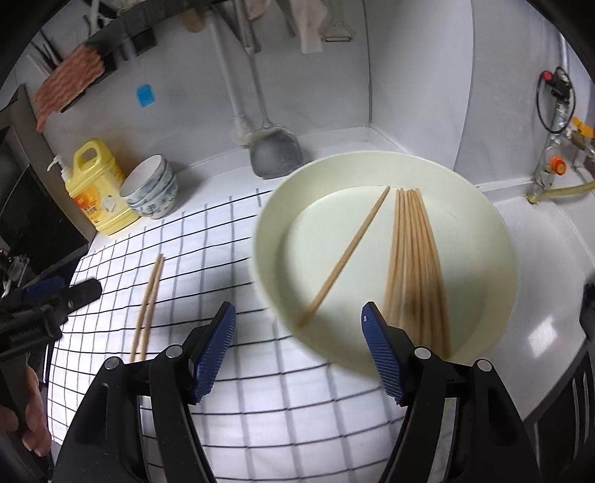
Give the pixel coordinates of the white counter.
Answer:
(550, 297)

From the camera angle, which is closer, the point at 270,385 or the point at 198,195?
the point at 270,385

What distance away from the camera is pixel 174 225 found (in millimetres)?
360

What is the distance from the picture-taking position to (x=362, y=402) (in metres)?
0.178

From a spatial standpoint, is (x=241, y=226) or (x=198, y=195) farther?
(x=198, y=195)

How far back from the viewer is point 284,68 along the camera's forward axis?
32.2 cm

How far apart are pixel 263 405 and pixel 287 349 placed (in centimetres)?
6.7

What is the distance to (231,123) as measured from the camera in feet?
1.274

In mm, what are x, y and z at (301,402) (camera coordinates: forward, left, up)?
(188, -3, -145)

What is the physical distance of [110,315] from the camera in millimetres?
276

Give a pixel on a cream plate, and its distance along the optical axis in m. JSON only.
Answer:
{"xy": [483, 208], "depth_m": 0.213}

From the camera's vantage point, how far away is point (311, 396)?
0.191 metres

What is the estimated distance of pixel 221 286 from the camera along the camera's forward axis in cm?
28.4

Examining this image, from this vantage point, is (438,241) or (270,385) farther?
(438,241)

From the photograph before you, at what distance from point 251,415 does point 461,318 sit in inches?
9.33

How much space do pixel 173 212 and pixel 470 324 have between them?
0.514m

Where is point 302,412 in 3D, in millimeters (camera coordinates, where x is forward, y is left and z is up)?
(182, -4, -153)

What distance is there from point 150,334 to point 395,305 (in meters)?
0.309

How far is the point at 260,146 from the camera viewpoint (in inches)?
14.23
